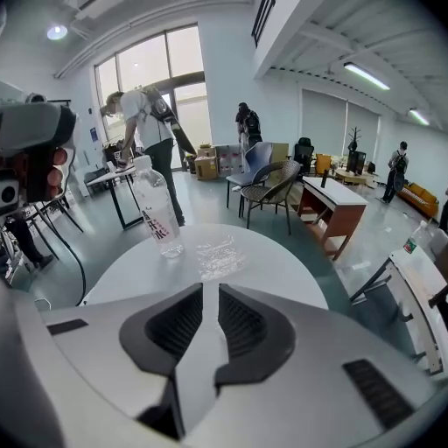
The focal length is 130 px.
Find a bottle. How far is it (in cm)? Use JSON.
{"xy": [150, 185], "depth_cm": 21.7}
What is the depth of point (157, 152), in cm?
110.0
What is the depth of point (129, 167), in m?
1.307
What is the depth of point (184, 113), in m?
3.154
